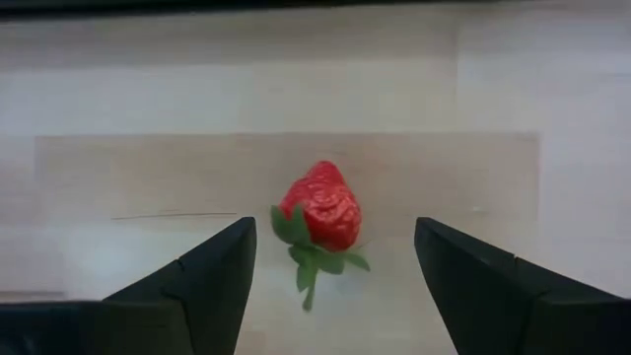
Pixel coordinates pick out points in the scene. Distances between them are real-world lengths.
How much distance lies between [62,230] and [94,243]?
0.056 ft

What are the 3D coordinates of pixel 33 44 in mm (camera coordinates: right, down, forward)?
(-131, -62, 148)

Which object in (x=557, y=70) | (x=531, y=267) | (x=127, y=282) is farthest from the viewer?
(x=127, y=282)

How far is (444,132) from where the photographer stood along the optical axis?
13.0 cm

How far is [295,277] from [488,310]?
0.276ft

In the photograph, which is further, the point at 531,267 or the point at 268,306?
the point at 268,306

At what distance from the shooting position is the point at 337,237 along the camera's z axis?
0.378 ft

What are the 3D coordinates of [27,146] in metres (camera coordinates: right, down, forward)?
(-0.136, -0.015, 0.150)

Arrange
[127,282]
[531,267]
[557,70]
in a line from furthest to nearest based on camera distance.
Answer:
[127,282], [557,70], [531,267]

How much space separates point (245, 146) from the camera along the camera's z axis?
0.14 metres

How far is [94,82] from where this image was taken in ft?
0.48

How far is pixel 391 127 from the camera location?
13.2 cm

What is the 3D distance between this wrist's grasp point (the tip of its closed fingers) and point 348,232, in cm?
0.7

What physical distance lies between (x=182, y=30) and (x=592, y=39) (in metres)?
0.17

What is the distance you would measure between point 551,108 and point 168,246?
0.563 feet

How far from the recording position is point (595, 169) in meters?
0.12

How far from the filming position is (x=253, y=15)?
5.36 inches

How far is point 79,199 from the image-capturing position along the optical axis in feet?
0.49

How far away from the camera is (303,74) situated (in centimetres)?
13.5

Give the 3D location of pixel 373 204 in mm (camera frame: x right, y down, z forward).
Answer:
(24, 11, 134)

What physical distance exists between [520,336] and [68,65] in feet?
0.64

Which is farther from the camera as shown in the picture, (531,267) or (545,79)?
(545,79)

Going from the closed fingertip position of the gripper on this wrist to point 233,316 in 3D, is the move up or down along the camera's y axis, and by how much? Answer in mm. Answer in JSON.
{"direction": "down", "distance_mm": 17}

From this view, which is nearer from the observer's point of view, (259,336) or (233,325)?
(233,325)

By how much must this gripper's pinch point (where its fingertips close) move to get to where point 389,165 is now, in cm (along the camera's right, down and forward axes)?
(2.1, -2.4, 2.4)

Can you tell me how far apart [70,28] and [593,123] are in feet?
0.75

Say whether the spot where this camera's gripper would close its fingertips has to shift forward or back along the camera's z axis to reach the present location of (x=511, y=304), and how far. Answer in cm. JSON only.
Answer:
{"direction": "back", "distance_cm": 4.5}
